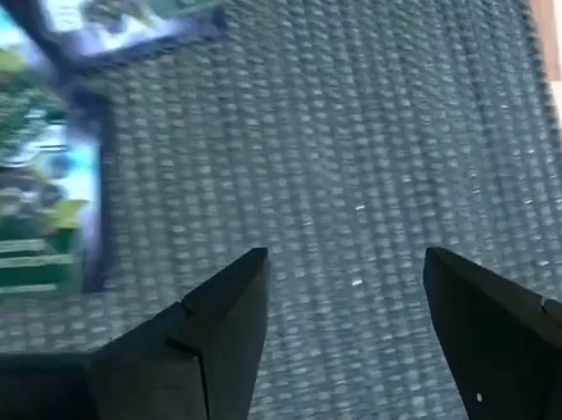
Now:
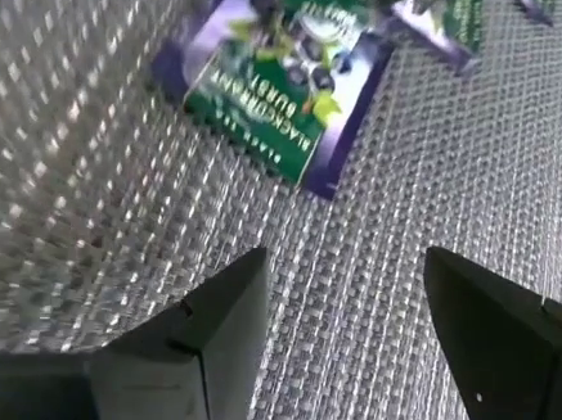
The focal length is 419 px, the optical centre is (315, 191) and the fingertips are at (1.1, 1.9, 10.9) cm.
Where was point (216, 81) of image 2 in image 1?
out of view
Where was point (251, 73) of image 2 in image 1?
out of view
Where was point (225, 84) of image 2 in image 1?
out of view
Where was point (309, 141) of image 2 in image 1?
[72, 250]
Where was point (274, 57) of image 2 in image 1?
out of view
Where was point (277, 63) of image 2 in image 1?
[2, 219]
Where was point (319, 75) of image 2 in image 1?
[44, 195]
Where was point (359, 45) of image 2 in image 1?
[71, 129]
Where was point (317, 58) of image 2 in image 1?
[33, 183]
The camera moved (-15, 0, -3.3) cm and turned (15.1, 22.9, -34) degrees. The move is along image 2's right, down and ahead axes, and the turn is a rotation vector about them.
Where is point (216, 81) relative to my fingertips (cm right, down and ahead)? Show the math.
Same point in image 1: out of view, so can't triangulate
Depth ≈ 12.4 cm
Right of the camera = (x − centre x) × depth ÷ focal length = (216 − 315) × 12.4 ÷ 419 = -2.9 cm
Down from the camera = (y − centre y) × depth ÷ focal length = (81 − 191) × 12.4 ÷ 419 = -3.3 cm
Offset = (right, down, depth) − fingertips = (-2.9, -3.3, 12.4) − (1.1, 1.9, 10.9) = (-4.0, -5.2, 1.5) cm
Would the fingertips close on that exact spot? no
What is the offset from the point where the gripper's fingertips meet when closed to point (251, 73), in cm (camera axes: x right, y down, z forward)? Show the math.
Same point in image 1: out of view, so can't triangulate
Depth ≈ 13.0 cm
Right of the camera = (x − centre x) × depth ÷ focal length = (251 − 315) × 13.0 ÷ 419 = -2.0 cm
Down from the camera = (y − centre y) × depth ÷ focal length = (73 − 191) × 13.0 ÷ 419 = -3.7 cm
Offset = (right, down, depth) − fingertips = (-2.0, -3.7, 13.0) − (1.1, 1.9, 10.9) = (-3.1, -5.6, 2.1) cm
Would the fingertips close on that exact spot? no
